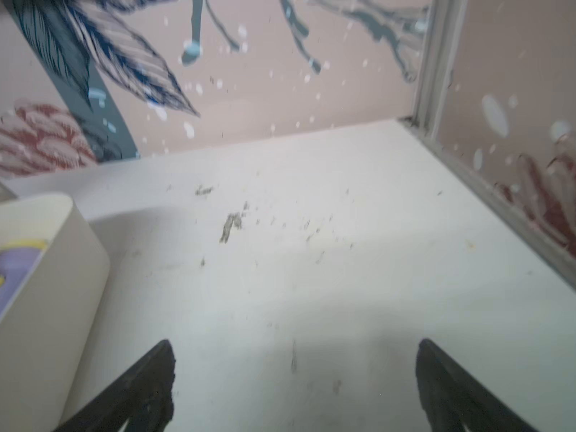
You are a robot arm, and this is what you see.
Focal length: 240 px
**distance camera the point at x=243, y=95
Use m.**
0.451

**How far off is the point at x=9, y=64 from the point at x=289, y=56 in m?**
0.463

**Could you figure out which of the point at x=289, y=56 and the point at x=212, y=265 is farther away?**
point at x=289, y=56

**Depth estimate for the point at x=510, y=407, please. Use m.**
0.139

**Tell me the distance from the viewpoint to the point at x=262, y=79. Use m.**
0.437

